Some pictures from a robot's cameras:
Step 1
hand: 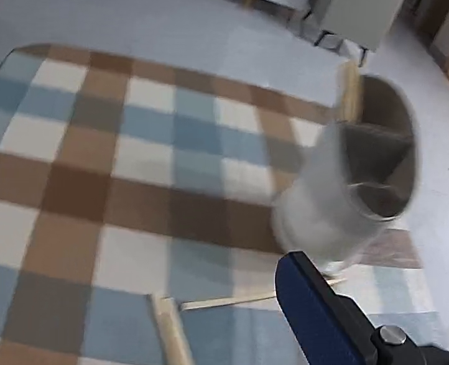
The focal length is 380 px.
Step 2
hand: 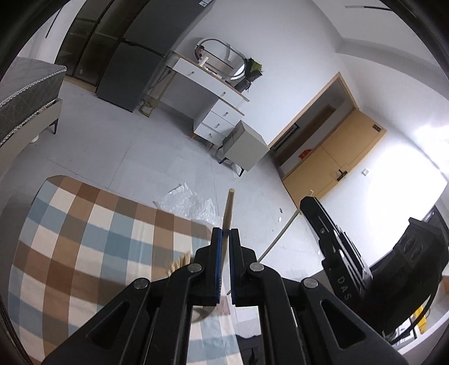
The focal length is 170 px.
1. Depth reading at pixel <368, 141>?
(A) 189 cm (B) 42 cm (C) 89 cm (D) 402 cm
A
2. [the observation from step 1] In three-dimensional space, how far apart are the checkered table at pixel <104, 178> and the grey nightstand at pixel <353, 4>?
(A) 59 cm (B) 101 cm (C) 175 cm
C
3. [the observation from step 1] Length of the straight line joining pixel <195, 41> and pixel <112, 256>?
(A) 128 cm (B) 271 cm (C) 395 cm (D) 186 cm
A
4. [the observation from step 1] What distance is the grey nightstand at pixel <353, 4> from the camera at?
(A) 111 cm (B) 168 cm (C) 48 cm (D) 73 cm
B
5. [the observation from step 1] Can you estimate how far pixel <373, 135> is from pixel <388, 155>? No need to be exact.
4 cm.
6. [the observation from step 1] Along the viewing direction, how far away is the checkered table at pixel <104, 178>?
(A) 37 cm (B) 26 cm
A
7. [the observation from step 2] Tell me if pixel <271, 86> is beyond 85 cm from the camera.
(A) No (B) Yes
B
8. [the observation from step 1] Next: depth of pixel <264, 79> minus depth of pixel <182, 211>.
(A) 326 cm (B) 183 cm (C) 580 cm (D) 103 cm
D
